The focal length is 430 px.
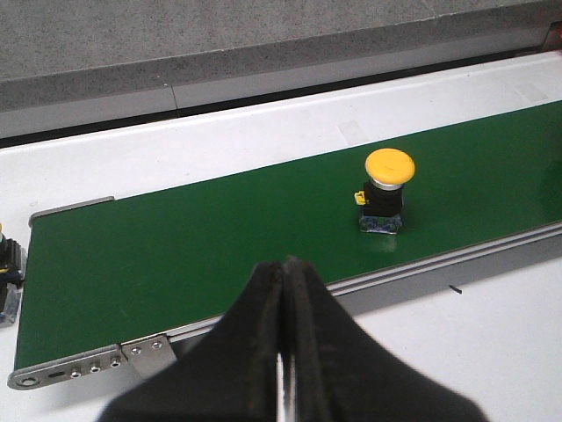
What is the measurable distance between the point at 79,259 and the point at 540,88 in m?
0.650

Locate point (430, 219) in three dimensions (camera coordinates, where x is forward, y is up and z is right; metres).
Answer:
(0.390, -0.025, 0.135)

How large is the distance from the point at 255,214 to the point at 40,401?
236 mm

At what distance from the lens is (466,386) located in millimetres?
361

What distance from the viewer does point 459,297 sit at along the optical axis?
1.359 feet

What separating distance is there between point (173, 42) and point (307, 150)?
0.223 metres

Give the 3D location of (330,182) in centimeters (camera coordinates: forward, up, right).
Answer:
(42.6, 0.9, 4.8)

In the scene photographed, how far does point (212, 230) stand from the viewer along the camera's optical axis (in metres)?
0.390

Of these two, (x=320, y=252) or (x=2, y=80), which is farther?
(x=2, y=80)

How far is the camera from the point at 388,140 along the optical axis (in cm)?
46.6

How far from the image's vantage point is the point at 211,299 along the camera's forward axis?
1.129 ft

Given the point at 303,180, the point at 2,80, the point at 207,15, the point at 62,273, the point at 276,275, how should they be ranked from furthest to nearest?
the point at 207,15
the point at 2,80
the point at 303,180
the point at 62,273
the point at 276,275

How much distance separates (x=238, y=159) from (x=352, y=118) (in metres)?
0.175

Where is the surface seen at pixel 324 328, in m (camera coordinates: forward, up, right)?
(0.082, -0.026, 0.008)

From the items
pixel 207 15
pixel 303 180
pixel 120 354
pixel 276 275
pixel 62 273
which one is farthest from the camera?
pixel 207 15

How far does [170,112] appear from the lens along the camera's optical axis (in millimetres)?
611

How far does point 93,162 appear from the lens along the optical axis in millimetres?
551

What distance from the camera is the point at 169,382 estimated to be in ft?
0.209

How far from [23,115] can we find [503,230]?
567 millimetres

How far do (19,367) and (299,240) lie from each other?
230mm

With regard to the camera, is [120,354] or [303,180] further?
[303,180]

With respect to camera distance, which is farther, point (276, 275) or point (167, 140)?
point (167, 140)

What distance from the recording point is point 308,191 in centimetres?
41.9
